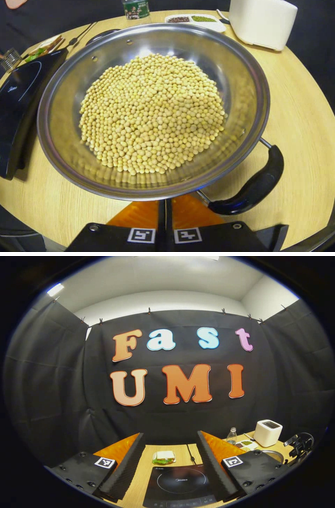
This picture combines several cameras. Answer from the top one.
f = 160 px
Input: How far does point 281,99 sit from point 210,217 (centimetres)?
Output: 25.7 cm
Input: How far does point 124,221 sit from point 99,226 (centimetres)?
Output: 1.8 cm
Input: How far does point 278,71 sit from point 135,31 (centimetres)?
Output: 29.4 cm
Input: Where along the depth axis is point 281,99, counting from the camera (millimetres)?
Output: 230 mm
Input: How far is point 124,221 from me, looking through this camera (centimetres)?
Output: 7.6 cm
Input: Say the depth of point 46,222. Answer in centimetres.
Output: 14.2 cm
